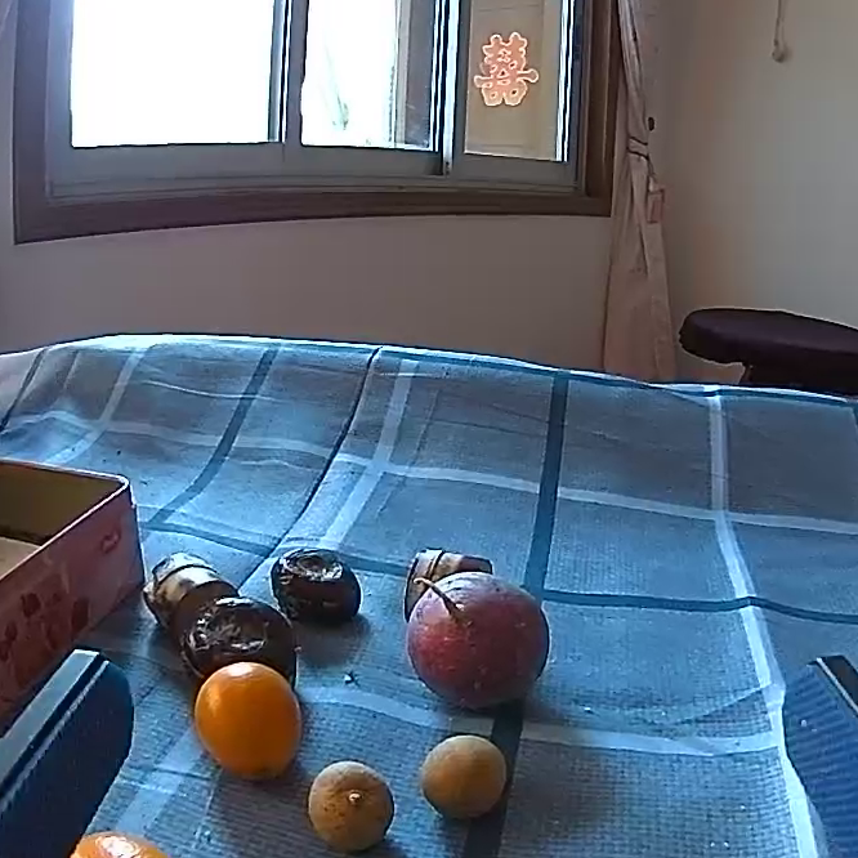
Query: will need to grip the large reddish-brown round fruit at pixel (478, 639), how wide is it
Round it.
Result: Around 5 cm
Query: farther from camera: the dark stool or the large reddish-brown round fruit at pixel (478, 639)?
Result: The dark stool
